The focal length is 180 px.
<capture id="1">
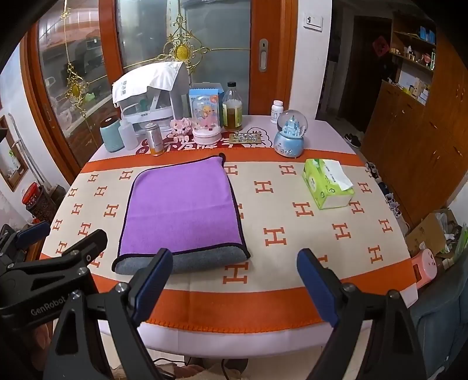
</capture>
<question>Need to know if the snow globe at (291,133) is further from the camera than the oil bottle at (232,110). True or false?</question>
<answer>False</answer>
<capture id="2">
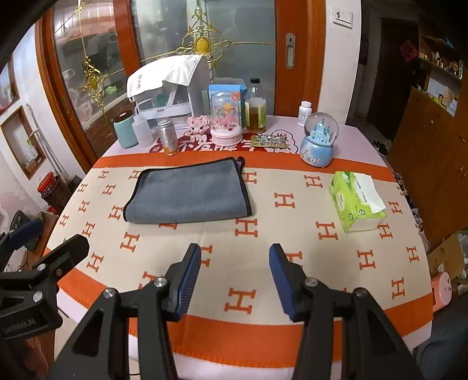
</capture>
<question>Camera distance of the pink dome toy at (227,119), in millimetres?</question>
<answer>Approximately 530mm</answer>
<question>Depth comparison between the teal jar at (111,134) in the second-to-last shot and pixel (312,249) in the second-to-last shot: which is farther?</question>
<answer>The teal jar at (111,134) in the second-to-last shot</answer>
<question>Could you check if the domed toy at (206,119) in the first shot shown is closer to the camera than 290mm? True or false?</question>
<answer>False</answer>
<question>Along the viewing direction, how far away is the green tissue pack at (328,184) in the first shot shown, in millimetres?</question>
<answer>Approximately 400mm</answer>
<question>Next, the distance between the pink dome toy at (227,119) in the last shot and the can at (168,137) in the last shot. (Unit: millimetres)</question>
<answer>Approximately 194mm</answer>
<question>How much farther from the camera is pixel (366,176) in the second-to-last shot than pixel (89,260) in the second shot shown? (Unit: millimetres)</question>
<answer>198mm</answer>
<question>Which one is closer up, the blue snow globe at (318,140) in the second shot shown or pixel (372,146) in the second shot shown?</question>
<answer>The blue snow globe at (318,140) in the second shot shown</answer>
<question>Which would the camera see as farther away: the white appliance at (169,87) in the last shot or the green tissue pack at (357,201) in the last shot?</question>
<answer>The white appliance</answer>
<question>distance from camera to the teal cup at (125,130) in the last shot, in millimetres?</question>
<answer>Approximately 564mm</answer>
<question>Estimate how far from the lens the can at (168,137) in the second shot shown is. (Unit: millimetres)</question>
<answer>Approximately 505mm</answer>
